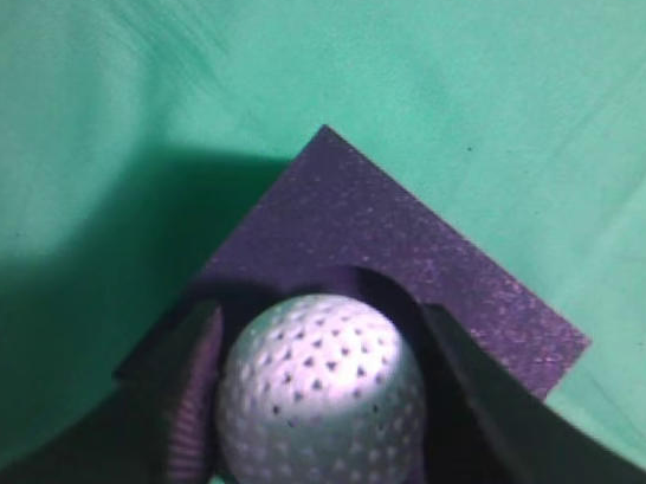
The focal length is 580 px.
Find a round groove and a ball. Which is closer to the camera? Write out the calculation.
Round groove: pixel (373, 283), depth: about 14.0 cm
Ball: pixel (322, 392), depth: about 9.3 cm
Depths: 9.3 < 14.0
Answer: ball
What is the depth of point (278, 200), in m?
0.15
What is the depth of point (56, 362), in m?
0.23
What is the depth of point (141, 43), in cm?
24.5
